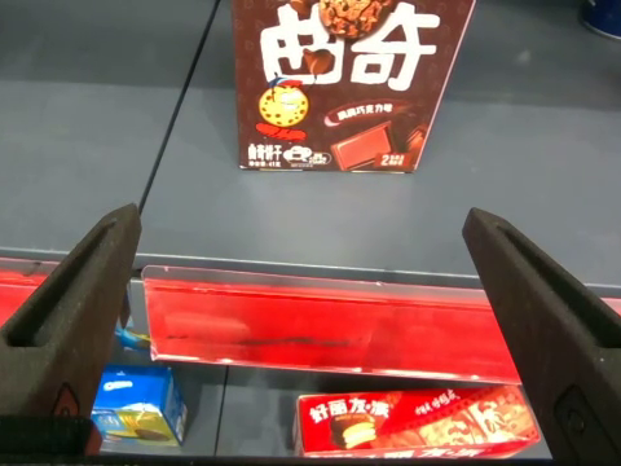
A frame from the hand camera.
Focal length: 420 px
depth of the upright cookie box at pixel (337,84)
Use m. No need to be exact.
~0.18 m
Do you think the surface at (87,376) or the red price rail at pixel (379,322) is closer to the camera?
the surface at (87,376)
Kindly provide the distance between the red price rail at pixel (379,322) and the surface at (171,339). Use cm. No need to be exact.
~9 cm
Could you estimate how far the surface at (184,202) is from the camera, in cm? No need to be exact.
~20 cm
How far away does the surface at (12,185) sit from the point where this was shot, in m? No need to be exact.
~0.20 m
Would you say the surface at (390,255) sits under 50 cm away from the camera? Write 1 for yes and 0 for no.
1
